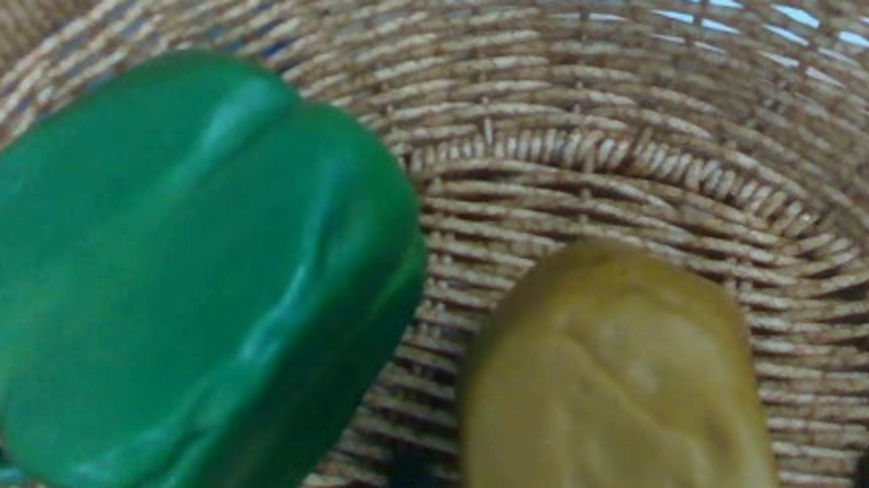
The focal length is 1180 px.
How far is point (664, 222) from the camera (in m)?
0.215
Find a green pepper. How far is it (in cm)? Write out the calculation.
Position in the image: (159, 302)
Edge pixels: (6, 485), (320, 106)
Apparent span = √((320 − 6)² + (485 − 106)²) = 492 px
True span ≈ 7.4 cm
Distance from the camera = focal length × true span / apparent span = 1180 × 7.4 / 492 = 17.7 cm
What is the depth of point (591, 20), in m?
0.208
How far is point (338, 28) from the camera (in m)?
0.207
